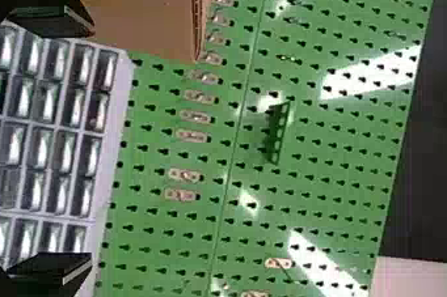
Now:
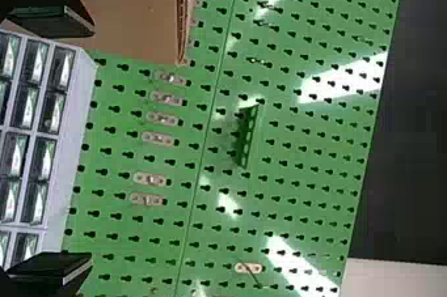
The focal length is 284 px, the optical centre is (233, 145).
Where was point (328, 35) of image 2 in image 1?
[359, 31]
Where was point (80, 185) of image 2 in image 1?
[119, 180]
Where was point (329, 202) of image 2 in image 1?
[360, 198]
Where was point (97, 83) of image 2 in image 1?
[135, 83]
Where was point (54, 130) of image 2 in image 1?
[99, 128]
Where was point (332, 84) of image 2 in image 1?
[363, 80]
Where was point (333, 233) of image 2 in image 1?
[363, 230]
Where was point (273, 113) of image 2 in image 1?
[303, 110]
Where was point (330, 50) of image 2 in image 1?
[361, 45]
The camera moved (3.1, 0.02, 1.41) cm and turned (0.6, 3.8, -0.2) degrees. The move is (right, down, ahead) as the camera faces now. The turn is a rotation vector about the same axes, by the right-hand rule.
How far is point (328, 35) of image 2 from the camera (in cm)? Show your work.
Match in image 1: (359, 31)
Lens distortion: small
Without the rotation = (359, 31) rotated by (-0.6, -3.8, 0.2) degrees = (337, 38)
Parallax in x = 337 - 328 = 9 px, too small to triangulate
Depth by eye ≈ 79.6 cm
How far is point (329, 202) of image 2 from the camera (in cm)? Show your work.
Match in image 1: (360, 198)
Lens distortion: small
Without the rotation = (360, 198) rotated by (-0.6, -3.8, 0.2) degrees = (338, 200)
Parallax in x = 338 - 329 = 9 px, too small to triangulate
Depth by eye ≈ 81.0 cm
